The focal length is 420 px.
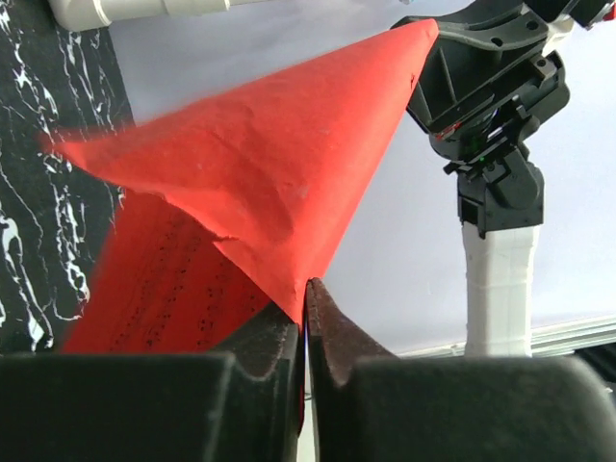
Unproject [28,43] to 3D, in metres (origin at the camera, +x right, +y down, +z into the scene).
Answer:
(-0.248, -0.166, 0.367)

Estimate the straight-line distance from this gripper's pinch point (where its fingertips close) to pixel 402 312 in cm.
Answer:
65.5

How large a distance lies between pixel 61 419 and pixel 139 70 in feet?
2.170

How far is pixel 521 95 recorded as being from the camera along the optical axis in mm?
348

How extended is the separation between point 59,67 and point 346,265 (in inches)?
19.50

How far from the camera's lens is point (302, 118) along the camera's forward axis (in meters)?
0.140

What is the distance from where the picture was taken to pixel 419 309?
76.7 cm

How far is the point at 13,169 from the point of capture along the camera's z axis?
31.9 centimetres

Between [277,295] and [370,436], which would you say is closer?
[370,436]

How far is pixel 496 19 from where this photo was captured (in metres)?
0.280

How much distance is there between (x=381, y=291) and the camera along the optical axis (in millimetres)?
747

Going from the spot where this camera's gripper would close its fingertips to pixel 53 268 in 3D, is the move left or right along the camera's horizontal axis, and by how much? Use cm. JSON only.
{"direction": "left", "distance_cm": 21.2}

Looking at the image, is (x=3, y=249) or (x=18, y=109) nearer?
(x=3, y=249)

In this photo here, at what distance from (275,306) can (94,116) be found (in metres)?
0.463

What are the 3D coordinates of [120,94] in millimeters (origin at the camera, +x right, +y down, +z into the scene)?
(-257, -187, 571)

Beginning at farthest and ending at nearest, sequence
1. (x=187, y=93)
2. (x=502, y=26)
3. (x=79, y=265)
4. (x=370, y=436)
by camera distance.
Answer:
(x=187, y=93) → (x=79, y=265) → (x=502, y=26) → (x=370, y=436)

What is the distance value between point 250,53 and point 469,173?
37.9 centimetres

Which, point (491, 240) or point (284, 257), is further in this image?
point (491, 240)

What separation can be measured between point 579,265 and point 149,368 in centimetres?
90.6

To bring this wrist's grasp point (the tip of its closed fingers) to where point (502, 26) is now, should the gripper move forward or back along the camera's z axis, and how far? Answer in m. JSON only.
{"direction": "forward", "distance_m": 0.128}

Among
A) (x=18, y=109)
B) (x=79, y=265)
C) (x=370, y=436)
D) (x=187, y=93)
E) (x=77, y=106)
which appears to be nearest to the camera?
(x=370, y=436)

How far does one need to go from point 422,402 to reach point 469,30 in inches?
11.51

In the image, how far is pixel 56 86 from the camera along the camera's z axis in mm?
405

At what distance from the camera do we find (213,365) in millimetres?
35

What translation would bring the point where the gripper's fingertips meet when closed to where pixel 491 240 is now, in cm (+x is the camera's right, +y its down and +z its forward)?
(17.5, -1.0, 24.2)

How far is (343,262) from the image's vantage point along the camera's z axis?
72.1 centimetres

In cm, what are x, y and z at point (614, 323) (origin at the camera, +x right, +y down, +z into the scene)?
(61.8, 18.7, 82.3)
